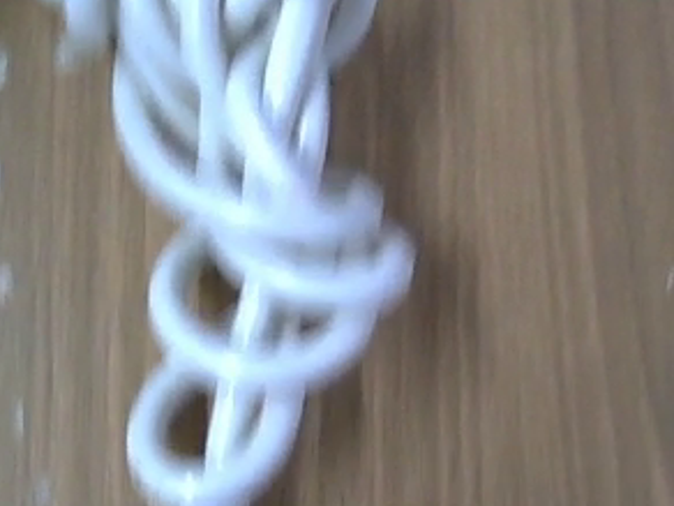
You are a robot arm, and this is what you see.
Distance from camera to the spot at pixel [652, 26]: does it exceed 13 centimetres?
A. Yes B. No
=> A
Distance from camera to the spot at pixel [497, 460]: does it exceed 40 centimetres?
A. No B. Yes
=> A
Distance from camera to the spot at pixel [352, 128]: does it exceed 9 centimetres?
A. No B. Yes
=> B
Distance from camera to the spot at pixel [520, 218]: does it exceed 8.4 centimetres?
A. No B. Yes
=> B
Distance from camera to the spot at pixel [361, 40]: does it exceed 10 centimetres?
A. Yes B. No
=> A
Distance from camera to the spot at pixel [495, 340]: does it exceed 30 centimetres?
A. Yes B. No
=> B
